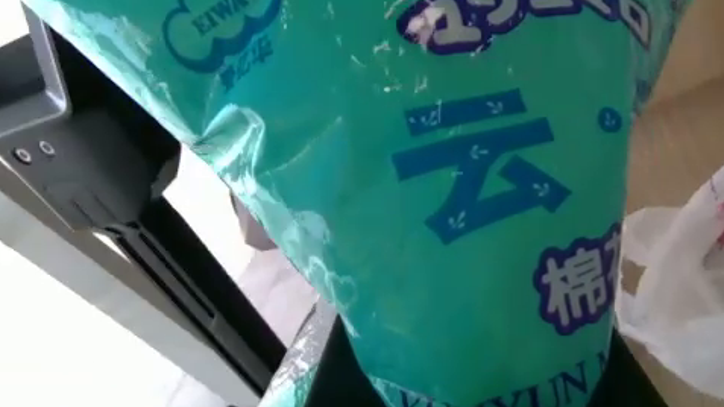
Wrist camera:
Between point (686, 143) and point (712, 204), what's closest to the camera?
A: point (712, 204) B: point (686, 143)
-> A
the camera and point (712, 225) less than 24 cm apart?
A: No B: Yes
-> A
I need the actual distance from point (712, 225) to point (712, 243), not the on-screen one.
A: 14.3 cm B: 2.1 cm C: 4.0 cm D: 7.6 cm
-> B
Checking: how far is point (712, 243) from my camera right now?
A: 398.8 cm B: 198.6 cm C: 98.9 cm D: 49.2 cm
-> D
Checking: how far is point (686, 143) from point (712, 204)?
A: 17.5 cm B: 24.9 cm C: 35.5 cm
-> B
